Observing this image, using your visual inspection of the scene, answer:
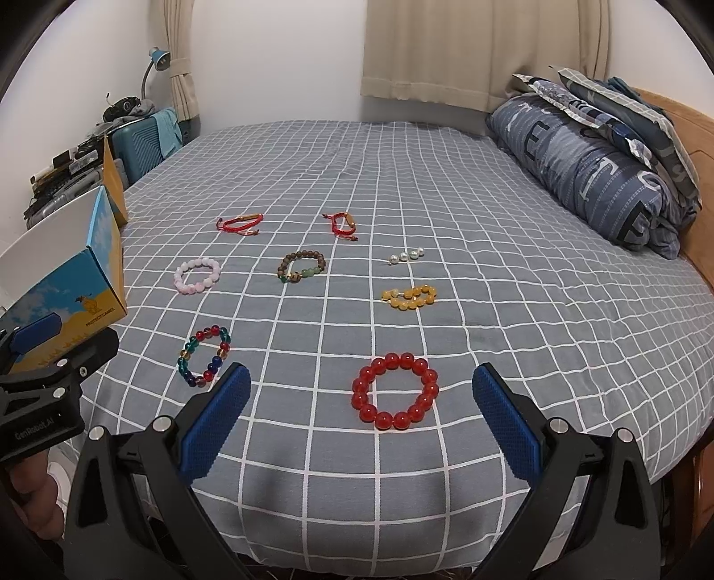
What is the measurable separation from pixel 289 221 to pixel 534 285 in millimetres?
399

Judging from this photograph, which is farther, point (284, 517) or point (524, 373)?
point (524, 373)

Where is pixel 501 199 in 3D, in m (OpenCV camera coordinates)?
(0.352, -0.233, 0.614)

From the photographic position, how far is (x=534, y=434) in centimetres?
6.2

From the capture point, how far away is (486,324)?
0.282m

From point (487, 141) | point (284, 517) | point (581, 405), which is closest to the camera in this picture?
point (284, 517)

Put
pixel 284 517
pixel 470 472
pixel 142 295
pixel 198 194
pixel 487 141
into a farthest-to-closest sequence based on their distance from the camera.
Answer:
pixel 487 141 > pixel 198 194 > pixel 142 295 > pixel 470 472 > pixel 284 517

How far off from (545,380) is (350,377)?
194 mm

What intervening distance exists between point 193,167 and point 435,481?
107.1cm

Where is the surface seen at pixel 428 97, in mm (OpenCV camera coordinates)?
(255, -769, 872)

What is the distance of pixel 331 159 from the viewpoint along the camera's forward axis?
779 mm

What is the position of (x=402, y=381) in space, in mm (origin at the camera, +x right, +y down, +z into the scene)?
(33, 78, 228)

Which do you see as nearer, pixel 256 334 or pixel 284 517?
pixel 284 517

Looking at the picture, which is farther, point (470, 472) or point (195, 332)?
point (195, 332)

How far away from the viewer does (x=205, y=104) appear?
96.2 cm

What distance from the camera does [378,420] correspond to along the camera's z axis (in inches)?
7.60

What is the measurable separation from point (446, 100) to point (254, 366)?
1.149 metres

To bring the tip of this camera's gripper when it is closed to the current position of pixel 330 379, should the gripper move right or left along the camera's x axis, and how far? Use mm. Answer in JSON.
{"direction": "left", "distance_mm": 30}

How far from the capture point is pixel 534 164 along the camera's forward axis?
0.746 m

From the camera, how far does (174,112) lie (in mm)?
844

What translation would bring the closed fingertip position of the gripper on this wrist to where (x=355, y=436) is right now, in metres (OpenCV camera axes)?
(-0.008, 0.073, 0.057)

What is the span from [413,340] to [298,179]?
54.9 cm

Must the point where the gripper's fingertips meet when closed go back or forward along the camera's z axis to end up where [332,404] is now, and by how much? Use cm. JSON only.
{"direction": "forward", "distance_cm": 7.9}

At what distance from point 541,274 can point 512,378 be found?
0.692 feet

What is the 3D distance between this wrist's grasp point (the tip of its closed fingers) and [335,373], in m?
0.112

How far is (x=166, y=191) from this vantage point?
2.006 feet

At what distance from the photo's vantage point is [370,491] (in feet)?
0.499
